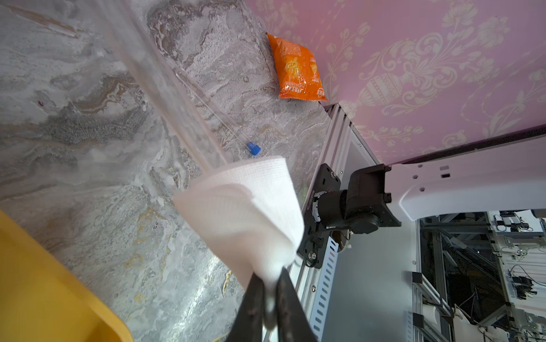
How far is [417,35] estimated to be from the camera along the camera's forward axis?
0.393 metres

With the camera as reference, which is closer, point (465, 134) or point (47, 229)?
point (47, 229)

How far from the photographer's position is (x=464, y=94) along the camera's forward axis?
1.415 ft

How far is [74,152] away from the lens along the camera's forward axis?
18.9cm

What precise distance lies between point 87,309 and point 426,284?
2.702 feet

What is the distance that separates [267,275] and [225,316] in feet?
0.710

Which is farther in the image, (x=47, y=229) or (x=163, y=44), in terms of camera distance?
(x=163, y=44)

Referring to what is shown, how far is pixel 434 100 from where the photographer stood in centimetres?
46.3

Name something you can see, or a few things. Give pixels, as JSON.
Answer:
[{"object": "white cloth", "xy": [245, 213]}]

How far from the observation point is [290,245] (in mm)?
88

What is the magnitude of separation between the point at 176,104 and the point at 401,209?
32.9 cm

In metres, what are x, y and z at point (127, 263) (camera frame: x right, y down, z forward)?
(-0.146, 0.091, 0.195)

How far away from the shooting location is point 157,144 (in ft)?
0.779

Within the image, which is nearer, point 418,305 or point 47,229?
point 47,229

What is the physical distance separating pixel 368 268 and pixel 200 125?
0.480 metres

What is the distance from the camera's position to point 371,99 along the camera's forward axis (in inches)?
20.50

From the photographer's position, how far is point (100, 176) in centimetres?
19.7

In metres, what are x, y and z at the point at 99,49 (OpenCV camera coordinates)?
(-0.198, -0.128, 0.221)
